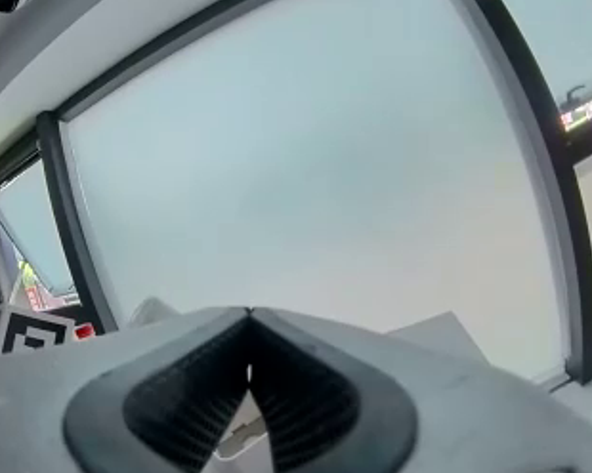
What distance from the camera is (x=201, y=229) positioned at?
3.194 ft

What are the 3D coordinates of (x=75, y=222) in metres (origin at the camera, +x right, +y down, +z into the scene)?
(-0.868, -0.014, 0.960)

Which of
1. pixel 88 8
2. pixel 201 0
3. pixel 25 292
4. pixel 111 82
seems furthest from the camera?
pixel 25 292

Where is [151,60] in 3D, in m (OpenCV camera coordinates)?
(-0.519, -0.624, 0.824)

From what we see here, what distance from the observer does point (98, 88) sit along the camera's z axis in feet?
2.768

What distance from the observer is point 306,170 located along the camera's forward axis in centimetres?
88.9

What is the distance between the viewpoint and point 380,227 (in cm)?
90.2

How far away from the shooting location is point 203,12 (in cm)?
73.6

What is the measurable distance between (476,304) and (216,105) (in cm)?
109.6

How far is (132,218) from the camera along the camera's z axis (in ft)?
3.294

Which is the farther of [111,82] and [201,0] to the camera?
[111,82]

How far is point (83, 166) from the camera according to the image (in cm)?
99.1

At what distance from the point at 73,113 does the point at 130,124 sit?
30.9cm

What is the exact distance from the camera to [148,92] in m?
0.890

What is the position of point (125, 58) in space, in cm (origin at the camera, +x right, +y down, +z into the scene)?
(-62.4, -63.1, 79.8)

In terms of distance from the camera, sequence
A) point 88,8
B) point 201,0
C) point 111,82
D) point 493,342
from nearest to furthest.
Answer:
1. point 88,8
2. point 201,0
3. point 111,82
4. point 493,342

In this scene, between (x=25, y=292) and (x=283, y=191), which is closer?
(x=283, y=191)

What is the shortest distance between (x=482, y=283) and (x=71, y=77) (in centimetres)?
160.3

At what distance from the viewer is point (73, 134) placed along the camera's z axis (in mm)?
967

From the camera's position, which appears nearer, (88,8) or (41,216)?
(88,8)

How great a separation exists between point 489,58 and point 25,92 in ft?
5.249

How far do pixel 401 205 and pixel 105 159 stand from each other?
110.4 centimetres

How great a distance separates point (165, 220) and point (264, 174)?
410 millimetres
